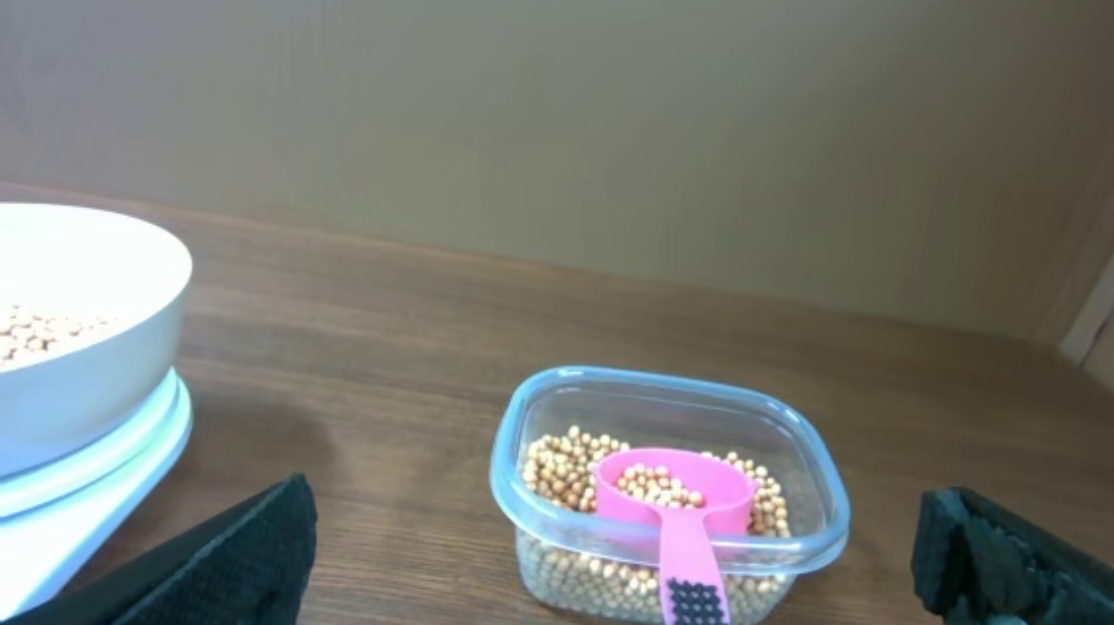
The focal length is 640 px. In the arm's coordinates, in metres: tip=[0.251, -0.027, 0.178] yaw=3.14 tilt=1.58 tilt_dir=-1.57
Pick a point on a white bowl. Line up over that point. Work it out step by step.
White bowl: pixel (90, 262)
Where the gripper would land: below the picture
Offset right in the picture ≈ -0.272 m
Offset up in the picture ≈ 0.241 m
Picture right, in the arm's axes = (cos(yaw), sin(yaw)) = (cos(3.14), sin(3.14)) = (-1.000, 0.002)
Picture up, in the arm's axes = (-sin(yaw), cos(yaw)) = (-0.002, -1.000)
Move = offset right × picture right + offset up × picture up = -0.272 × (-1.000, 0.002) + 0.241 × (-0.002, -1.000) = (0.272, -0.242) m
Target = tip + move = (0.251, -0.027) + (0.272, -0.242) = (0.523, -0.269) m
Length of the move = √(0.272² + (-0.242)²) = 0.364 m
Already lined up (within 0.02 m)? 0.364 ≥ 0.02, so no
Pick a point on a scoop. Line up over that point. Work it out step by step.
Scoop: pixel (693, 588)
Where the gripper would land: below the picture
Offset right in the picture ≈ 0.041 m
Offset up in the picture ≈ 0.078 m
Picture right, in the arm's axes = (cos(yaw), sin(yaw)) = (cos(3.14), sin(3.14)) = (-1.000, 0.002)
Picture up, in the arm's axes = (-sin(yaw), cos(yaw)) = (-0.002, -1.000)
Move = offset right × picture right + offset up × picture up = 0.041 × (-1.000, 0.002) + 0.078 × (-0.002, -1.000) = (-0.041, -0.078) m
Target = tip + move = (0.251, -0.027) + (-0.041, -0.078) = (0.210, -0.105) m
Length of the move = √((-0.041)² + (-0.078)²) = 0.088 m
Already lined up (within 0.02 m)? 0.088 ≥ 0.02, so no
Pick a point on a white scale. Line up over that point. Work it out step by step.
White scale: pixel (68, 501)
Where the gripper would land: below the picture
Offset right in the picture ≈ -0.209 m
Offset up in the picture ≈ 0.134 m
Picture right, in the arm's axes = (cos(yaw), sin(yaw)) = (cos(3.14), sin(3.14)) = (-1.000, 0.002)
Picture up, in the arm's axes = (-sin(yaw), cos(yaw)) = (-0.002, -1.000)
Move = offset right × picture right + offset up × picture up = -0.209 × (-1.000, 0.002) + 0.134 × (-0.002, -1.000) = (0.209, -0.134) m
Target = tip + move = (0.251, -0.027) + (0.209, -0.134) = (0.460, -0.161) m
Length of the move = √(0.209² + (-0.134)²) = 0.248 m
Already lined up (within 0.02 m)? 0.248 ≥ 0.02, so no
